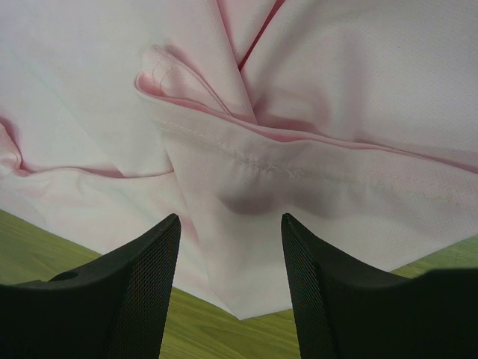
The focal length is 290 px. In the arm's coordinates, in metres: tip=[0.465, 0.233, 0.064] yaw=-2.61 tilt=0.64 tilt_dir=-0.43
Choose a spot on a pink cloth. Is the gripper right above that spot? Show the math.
Pink cloth: pixel (327, 111)
Spot straight below the gripper: (247, 200)
Offset right in the picture ≈ 0.038 m
Offset up in the picture ≈ 0.051 m
Picture right, in the arm's axes = (cos(yaw), sin(yaw)) = (cos(-2.61), sin(-2.61)) = (-0.862, -0.507)
Picture up, in the arm's axes = (-sin(yaw), cos(yaw)) = (0.507, -0.862)
Move = offset right * picture right + offset up * picture up = 0.038 * (-0.862, -0.507) + 0.051 * (0.507, -0.862) = (-0.007, -0.063) m
Target = tip + move = (0.465, 0.233) + (-0.007, -0.063) = (0.458, 0.170) m
Length of the move = sqrt((-0.007)^2 + (-0.063)^2) = 0.063 m
Lined up (within 0.02 m)? 0.063 >= 0.02, so no
